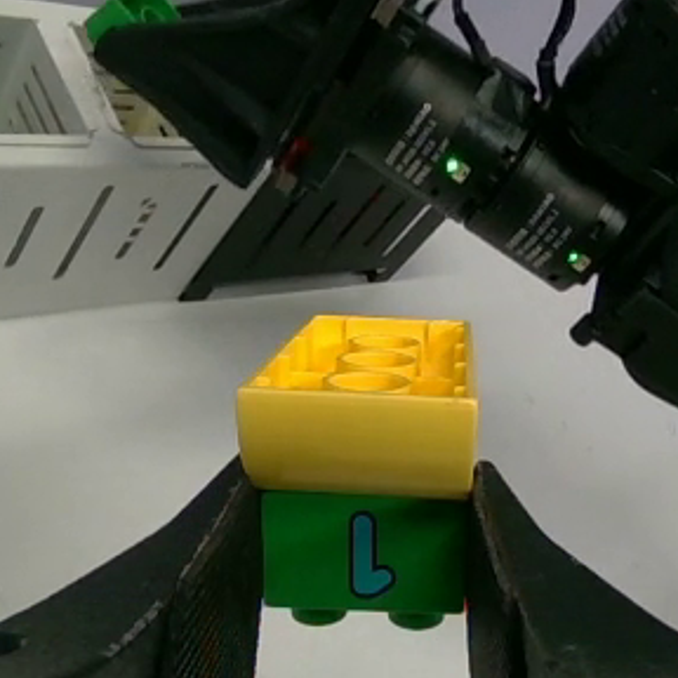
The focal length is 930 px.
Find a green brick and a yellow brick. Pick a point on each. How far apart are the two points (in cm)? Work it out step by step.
Green brick: at (415, 580), depth ≈ 13.1 cm
Yellow brick: at (363, 406), depth ≈ 12.1 cm
Gap in the image plane ≈ 2.6 cm
Depth gap = 13.1 - 12.1 = 1.0 cm
Straight-line distance = √(gap in the image plane² + depth gap²) = √(2.6² + 1.0²) = 2.8 cm
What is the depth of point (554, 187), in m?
0.341
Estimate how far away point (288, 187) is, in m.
0.350
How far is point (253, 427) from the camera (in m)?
0.122
